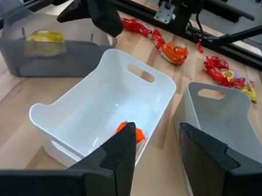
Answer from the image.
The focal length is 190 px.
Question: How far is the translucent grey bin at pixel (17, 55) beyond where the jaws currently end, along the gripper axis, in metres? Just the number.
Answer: 0.206

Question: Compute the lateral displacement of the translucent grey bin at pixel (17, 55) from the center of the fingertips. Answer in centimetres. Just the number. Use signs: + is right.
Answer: -20.8

